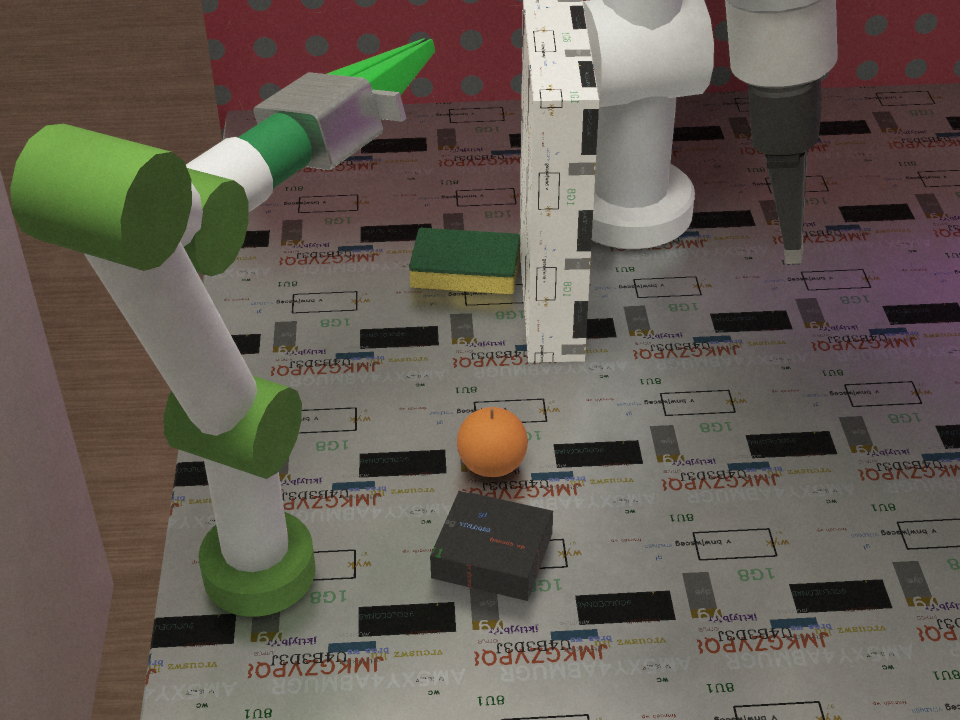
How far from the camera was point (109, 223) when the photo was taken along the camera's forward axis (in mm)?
763

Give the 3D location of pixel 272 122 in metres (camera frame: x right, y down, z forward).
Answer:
(-0.152, -0.174, 1.034)

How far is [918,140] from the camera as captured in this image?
5.295ft

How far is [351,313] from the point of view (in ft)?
4.542

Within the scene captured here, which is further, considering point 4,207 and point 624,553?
point 4,207

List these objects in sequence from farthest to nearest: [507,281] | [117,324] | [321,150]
[117,324]
[507,281]
[321,150]

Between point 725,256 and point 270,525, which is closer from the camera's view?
point 270,525

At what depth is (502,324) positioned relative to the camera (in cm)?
137.0

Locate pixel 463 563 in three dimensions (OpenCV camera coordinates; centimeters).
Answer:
(-1.3, 16.0, 110.4)

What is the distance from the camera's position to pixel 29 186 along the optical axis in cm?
77.8

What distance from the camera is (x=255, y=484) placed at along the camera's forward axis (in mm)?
1032

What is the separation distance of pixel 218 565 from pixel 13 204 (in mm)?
400

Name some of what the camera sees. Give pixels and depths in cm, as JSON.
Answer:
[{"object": "box", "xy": [492, 545], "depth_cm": 111.7}]

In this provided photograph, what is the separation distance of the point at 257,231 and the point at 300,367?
0.228 metres

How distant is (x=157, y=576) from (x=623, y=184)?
1179 mm

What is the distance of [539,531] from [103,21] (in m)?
2.937

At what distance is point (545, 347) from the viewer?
131.4 centimetres

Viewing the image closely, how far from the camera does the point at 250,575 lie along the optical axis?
42.82 inches
